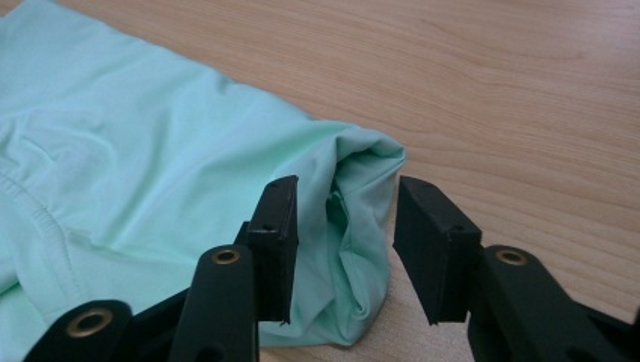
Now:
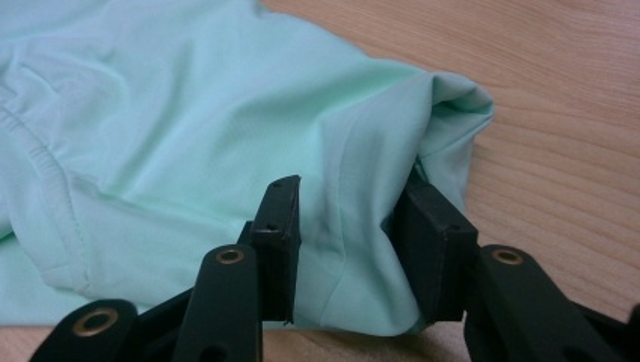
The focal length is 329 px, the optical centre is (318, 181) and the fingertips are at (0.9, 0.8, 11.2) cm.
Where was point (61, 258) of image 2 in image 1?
[60, 303]
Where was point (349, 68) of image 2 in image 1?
[293, 129]
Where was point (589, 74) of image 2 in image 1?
[491, 118]
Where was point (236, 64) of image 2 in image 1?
[205, 129]
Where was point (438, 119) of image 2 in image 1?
[358, 164]
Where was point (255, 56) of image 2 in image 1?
[221, 122]
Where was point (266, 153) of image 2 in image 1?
[233, 200]
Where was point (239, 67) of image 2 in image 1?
[208, 131]
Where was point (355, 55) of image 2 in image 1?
[299, 118]
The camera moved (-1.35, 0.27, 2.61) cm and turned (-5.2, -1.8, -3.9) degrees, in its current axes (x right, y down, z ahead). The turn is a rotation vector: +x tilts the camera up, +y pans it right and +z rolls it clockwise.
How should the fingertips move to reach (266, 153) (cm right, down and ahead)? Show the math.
In image 1: (233, 200)
Lens distortion: small
Corrected for the turn = (233, 200) rotated by (5.2, 1.8, 3.9) degrees = (244, 165)
Disparity in x = 244 − 266 = -22 px
Pixels from centre = 244 − 318 = -74 px
Depth = (focal length × move right − pixels from centre × move ahead) / disparity = (329 × (-1.35) − (-74) × 2.61) / (-22) = (-444.15 − (-193.14)) / (-22) = -251.01 / (-22) = 11.4 cm
Right of the camera = (x − centre x) × depth / focal length = (266 − 318) × 11.4 / 329 = -1.8 cm
Down from the camera = (y − centre y) × depth / focal length = (153 − 181) × 11.4 / 329 = -1.0 cm
Offset = (right, down, depth) − fingertips = (-1.8, -1.0, 11.4) − (0.9, 0.8, 11.2) = (-2.7, -1.8, 0.2) cm
Would closing now pinch that exact spot? maybe
